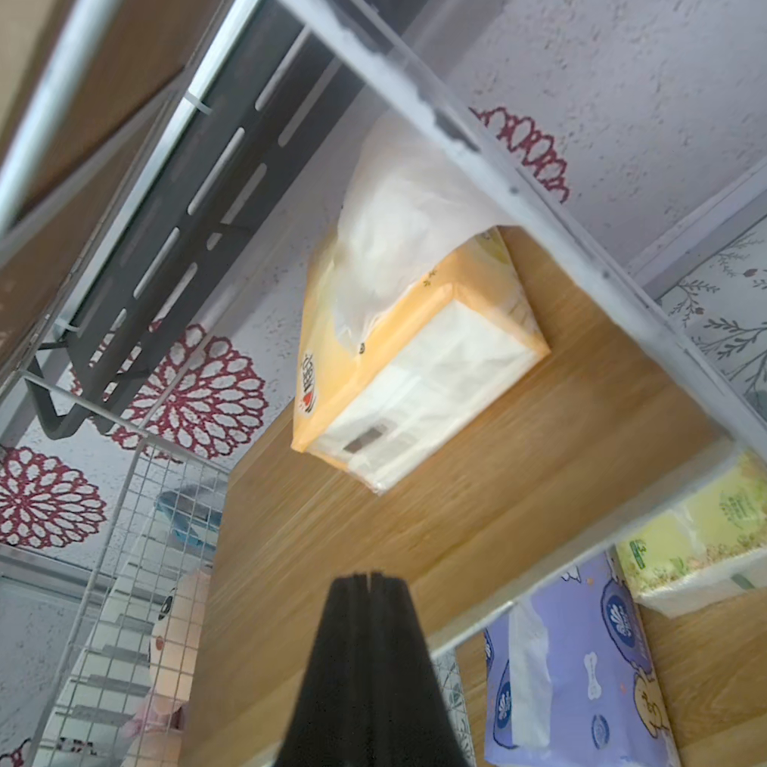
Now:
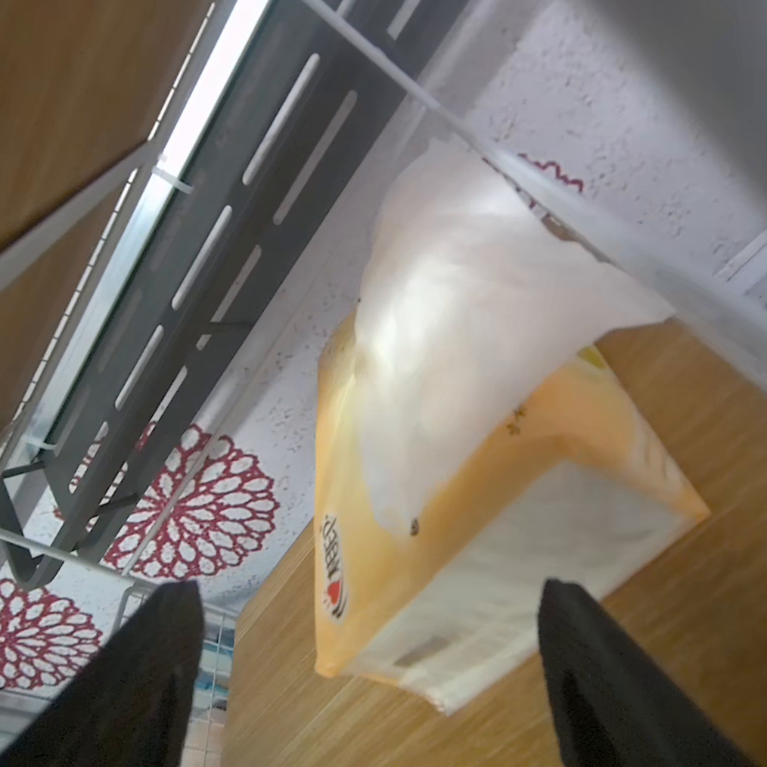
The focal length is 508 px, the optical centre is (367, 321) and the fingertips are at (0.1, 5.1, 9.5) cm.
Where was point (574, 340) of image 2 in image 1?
[473, 230]
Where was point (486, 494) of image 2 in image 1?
[407, 325]
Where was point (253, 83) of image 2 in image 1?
[268, 24]
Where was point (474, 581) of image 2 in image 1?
[399, 384]
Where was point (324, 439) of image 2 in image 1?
[309, 306]
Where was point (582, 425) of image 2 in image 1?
[470, 282]
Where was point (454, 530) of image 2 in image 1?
[386, 349]
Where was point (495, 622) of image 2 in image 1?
[412, 419]
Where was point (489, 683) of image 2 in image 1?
[407, 472]
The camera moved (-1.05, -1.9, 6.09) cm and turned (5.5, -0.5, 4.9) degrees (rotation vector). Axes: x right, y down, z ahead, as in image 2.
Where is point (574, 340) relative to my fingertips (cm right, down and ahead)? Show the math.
Match in image 1: (473, 230)
Lens distortion: small
Corrected for the turn = (473, 230) rotated by (-5.5, 0.5, -4.9) degrees = (470, 271)
Parallax in x = 470 − 574 = -104 px
Pixels from centre = 470 − 367 = 103 px
Depth = (focal length × move right − pixels from centre × move ahead) / parallax = (508 × (-1.05) − 103 × 6.09) / (-104) = (-533.4 − 627.27) / (-104) = -1160.67 / (-104) = 11.2 cm
Right of the camera = (x − centre x) × depth / focal length = (574 − 367) × 11.2 / 508 = 4.6 cm
Down from the camera = (y − centre y) × depth / focal length = (340 − 321) × 11.2 / 508 = 0.4 cm
Offset = (right, down, depth) − fingertips = (4.6, 0.4, 11.2) − (0.1, 5.1, 9.5) = (4.5, -4.7, 1.7) cm
Would closing now pinch that exact spot? no
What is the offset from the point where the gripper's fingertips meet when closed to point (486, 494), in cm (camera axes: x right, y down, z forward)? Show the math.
Match in image 1: (407, 325)
Lens distortion: small, but non-square pixels can throw off triangulation
Estimated depth ≈ 10.9 cm
Right of the camera ≈ 2.6 cm
Down from the camera ≈ 3.5 cm
Offset = (right, down, depth) − fingertips = (2.6, 3.5, 10.9) − (0.1, 5.1, 9.5) = (2.5, -1.6, 1.4) cm
Would closing now pinch that exact spot? no
